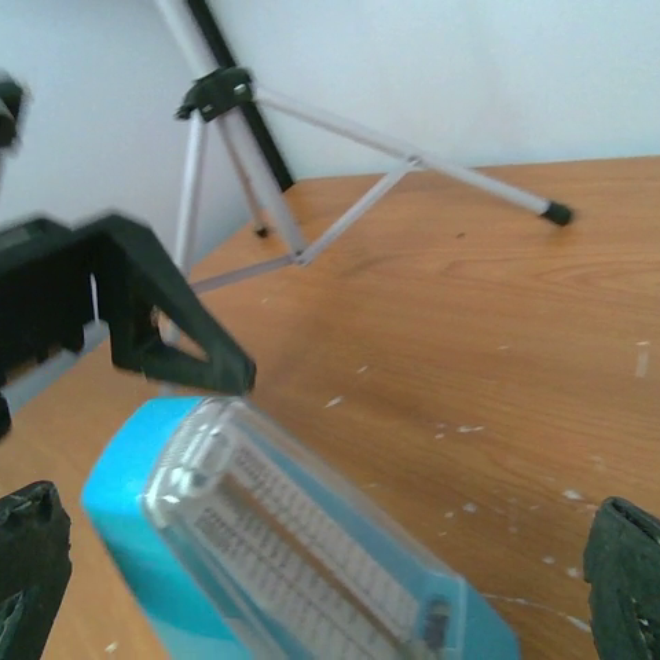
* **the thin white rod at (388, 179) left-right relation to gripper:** right
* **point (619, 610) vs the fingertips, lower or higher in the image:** lower
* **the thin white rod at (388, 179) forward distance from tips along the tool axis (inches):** 16.2
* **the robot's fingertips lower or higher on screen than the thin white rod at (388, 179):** lower
